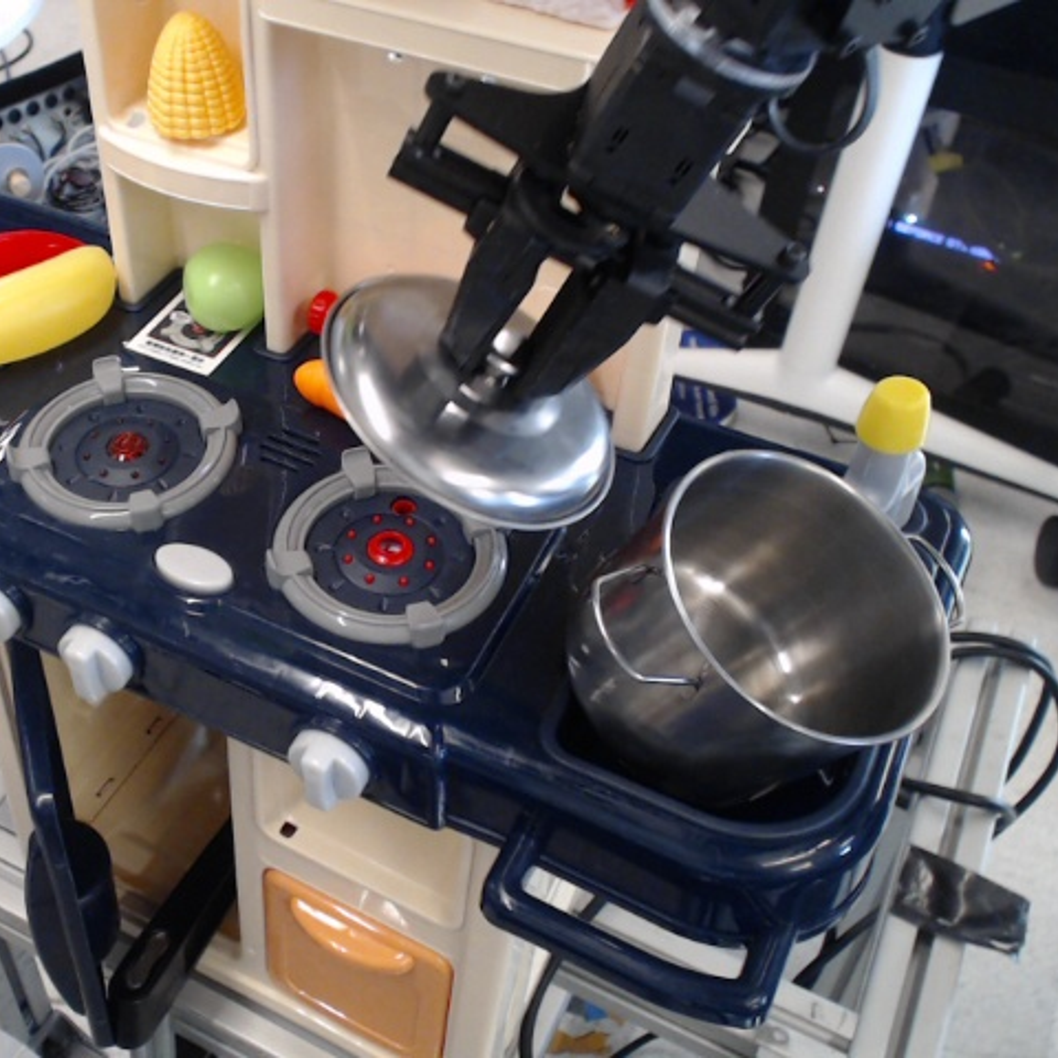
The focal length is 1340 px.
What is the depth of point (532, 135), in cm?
31.1
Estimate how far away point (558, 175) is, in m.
0.308
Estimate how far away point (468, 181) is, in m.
0.323
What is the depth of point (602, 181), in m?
0.305
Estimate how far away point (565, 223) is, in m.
0.327
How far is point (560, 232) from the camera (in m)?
0.326
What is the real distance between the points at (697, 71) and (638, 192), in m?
0.038
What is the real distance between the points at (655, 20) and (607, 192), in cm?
4.4
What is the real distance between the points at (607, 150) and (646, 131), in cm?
1.0
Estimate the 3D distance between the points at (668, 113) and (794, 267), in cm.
5.6
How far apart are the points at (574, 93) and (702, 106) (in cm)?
4.9
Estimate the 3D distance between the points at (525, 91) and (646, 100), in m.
0.041
